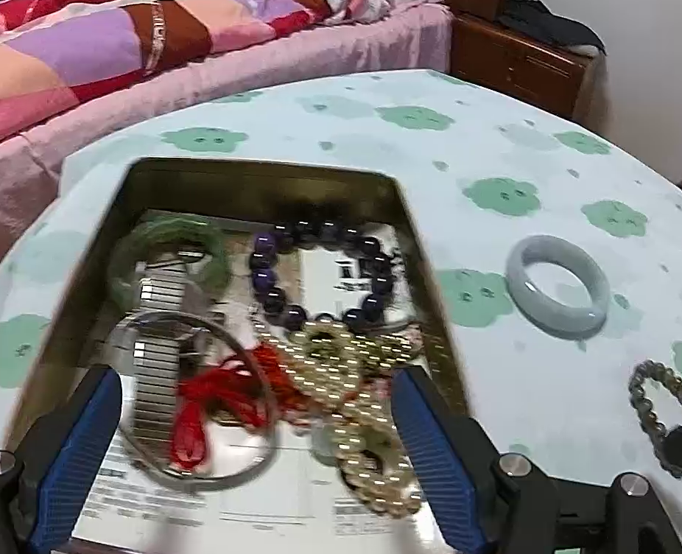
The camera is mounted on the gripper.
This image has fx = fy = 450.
The camera is separated from pixel (130, 143) by 311 millimetres.
The range from the camera to pixel (208, 325) is 173 millimetres.
Comparing pixel (162, 278) and pixel (477, 247), the smaller distance from the camera belongs to pixel (162, 278).
Along the camera's viewing axis, pixel (458, 451) is 84 millimetres out.
